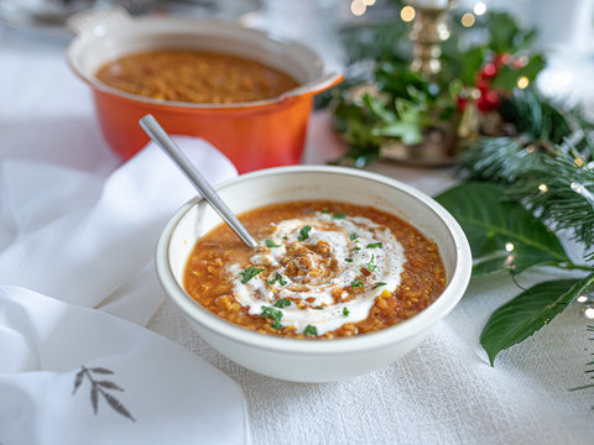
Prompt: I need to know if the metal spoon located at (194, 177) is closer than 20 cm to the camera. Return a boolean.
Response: false

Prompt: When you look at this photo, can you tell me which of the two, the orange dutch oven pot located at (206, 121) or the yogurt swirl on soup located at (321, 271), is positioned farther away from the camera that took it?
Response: orange dutch oven pot

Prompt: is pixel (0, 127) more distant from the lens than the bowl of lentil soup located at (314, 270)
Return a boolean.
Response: true

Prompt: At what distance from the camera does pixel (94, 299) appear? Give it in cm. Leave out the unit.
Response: 55.6

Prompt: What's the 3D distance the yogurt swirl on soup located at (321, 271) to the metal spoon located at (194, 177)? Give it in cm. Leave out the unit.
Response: 9.3

